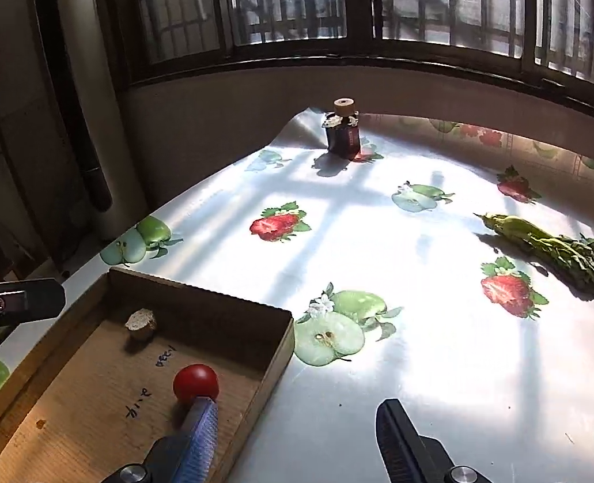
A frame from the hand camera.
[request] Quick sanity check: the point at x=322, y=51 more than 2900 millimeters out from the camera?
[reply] no
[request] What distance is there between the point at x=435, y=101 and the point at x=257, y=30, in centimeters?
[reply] 83.8 centimeters
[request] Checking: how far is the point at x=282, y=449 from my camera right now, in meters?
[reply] 0.191 meters
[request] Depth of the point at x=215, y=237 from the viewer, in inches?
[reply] 15.9 inches
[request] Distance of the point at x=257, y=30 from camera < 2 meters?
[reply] yes
